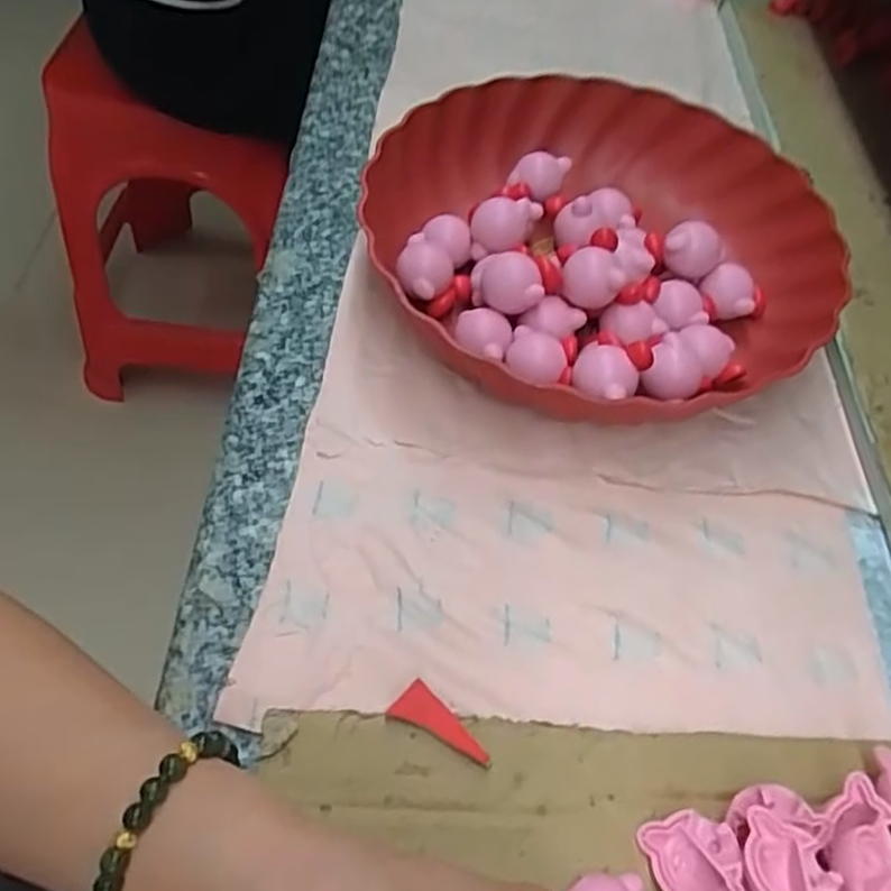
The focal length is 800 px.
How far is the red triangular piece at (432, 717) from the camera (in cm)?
29.2
